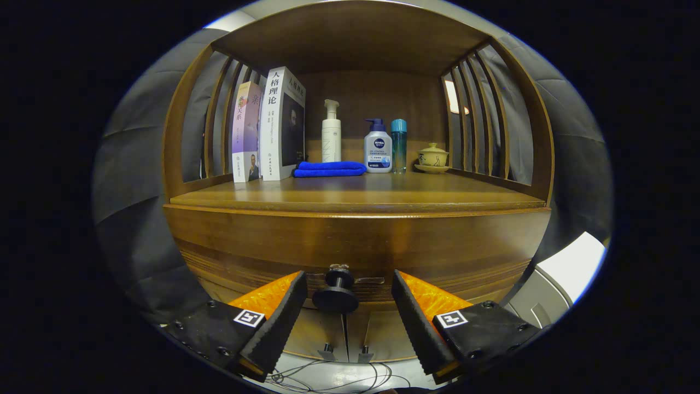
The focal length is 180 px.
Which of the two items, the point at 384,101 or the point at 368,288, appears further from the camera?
the point at 384,101

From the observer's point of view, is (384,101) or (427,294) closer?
(427,294)

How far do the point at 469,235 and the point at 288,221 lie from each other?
6.50 inches

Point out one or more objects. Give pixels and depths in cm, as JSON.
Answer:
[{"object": "bench", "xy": [355, 197], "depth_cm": 16.6}, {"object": "tall white pump bottle", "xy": [331, 134], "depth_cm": 35.6}, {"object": "slim teal bottle", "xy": [398, 145], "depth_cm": 36.9}, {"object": "yellow lidded cup", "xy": [432, 157], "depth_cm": 37.3}, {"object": "folded blue cloth", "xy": [330, 168], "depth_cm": 32.1}]

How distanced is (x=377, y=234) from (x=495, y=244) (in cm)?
13.6

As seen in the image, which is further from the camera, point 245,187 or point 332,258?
point 245,187

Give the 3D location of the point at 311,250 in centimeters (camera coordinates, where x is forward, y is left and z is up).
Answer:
(15.0, 3.7, -4.7)

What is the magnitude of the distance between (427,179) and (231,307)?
1.073 feet

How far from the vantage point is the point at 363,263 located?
0.152 metres

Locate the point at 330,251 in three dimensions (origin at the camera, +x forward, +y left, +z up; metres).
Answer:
(0.150, 0.021, -0.047)

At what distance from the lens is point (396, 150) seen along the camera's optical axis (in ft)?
1.232

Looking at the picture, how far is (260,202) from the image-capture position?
0.491 feet

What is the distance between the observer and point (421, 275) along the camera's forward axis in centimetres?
15.5

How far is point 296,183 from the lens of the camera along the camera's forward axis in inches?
9.81

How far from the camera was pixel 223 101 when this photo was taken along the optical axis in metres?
0.233

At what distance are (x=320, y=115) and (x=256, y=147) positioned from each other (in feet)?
0.726

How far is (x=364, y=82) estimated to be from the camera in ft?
1.312

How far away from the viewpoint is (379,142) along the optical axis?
13.95 inches
